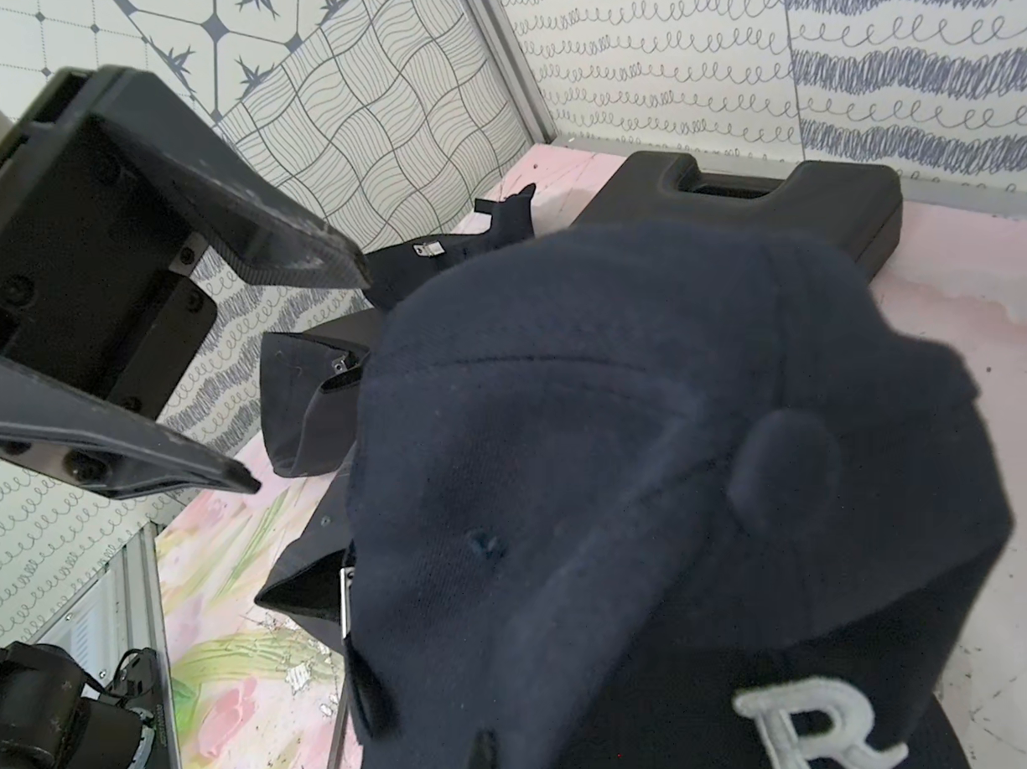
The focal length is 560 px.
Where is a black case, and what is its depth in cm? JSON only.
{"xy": [836, 202], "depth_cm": 36.5}
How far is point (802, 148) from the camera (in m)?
0.50
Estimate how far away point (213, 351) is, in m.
0.70
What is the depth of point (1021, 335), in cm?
32.9
